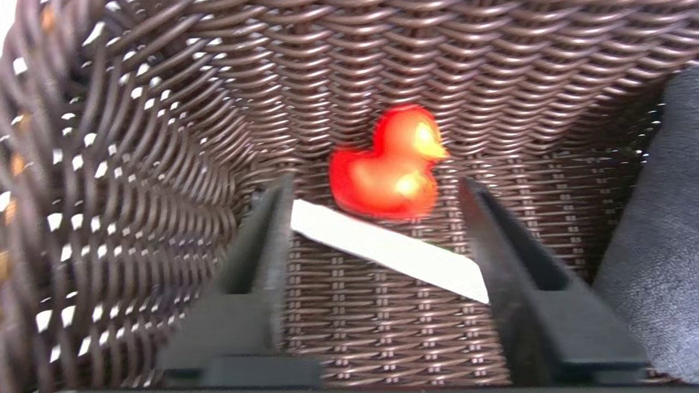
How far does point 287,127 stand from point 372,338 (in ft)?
0.358

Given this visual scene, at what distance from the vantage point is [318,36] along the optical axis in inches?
4.74

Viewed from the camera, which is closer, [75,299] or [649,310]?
[75,299]

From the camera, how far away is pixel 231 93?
0.144m

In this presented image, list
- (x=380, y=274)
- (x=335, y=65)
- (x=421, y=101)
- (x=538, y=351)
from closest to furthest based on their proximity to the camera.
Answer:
(x=538, y=351)
(x=335, y=65)
(x=421, y=101)
(x=380, y=274)

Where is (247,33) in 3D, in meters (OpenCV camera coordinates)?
(-0.034, -0.056, 0.119)

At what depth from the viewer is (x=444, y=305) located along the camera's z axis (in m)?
0.177

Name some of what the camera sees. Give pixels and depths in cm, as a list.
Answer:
- slim white marker pen (382, 249): 17.0 cm

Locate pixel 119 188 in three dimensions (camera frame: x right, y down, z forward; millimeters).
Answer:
(-71, -3, 107)

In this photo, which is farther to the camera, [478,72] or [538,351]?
[478,72]

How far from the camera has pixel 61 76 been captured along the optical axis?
0.297ft

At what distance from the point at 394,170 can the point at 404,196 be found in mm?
12

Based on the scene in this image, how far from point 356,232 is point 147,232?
89 mm

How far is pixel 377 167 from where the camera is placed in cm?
15.7

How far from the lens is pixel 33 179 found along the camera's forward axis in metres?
0.083

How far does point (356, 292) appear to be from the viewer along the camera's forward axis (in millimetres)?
176

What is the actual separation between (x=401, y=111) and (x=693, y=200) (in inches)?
4.60

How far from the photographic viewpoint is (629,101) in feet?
0.516
